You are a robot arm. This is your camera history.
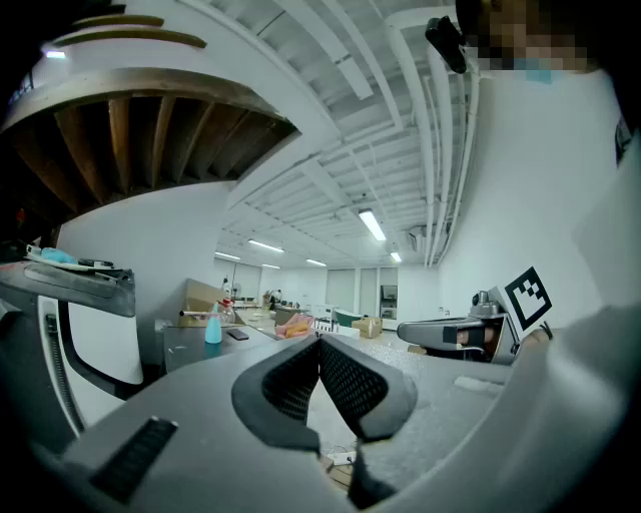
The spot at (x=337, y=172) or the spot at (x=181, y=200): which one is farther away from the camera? The spot at (x=337, y=172)
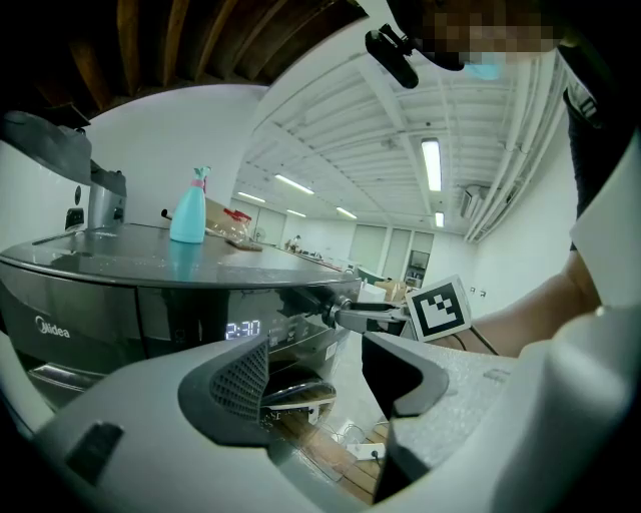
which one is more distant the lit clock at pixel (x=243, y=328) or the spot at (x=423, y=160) The spot at (x=423, y=160)
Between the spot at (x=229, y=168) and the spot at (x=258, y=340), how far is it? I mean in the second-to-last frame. About 1.83 metres
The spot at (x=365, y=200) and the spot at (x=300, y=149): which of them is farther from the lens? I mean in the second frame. The spot at (x=365, y=200)
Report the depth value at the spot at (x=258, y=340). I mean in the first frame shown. About 0.78 metres
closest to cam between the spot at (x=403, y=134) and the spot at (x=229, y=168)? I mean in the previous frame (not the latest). The spot at (x=403, y=134)
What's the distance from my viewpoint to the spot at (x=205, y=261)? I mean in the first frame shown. About 1.70 metres
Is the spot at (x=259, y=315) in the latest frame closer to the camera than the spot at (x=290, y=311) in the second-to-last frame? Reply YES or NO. YES
